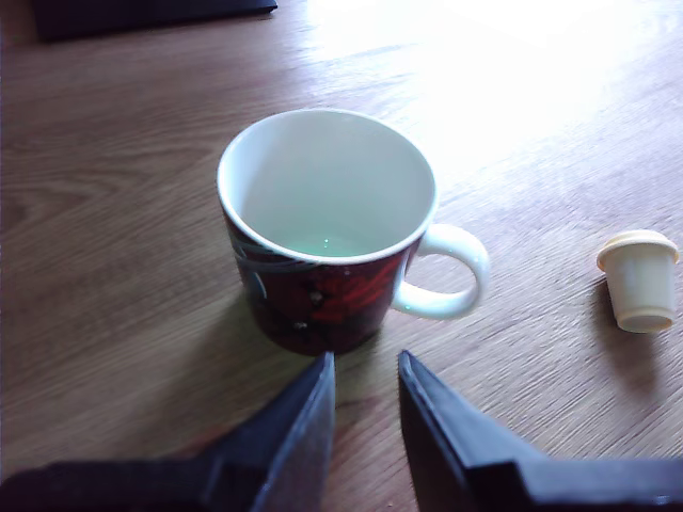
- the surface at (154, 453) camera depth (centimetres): 18.9
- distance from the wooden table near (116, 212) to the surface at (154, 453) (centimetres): 13.4
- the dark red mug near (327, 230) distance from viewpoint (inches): 9.8
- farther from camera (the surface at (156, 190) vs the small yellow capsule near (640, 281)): surface at (156, 190)
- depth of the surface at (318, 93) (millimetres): 351
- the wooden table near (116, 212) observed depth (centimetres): 26.3
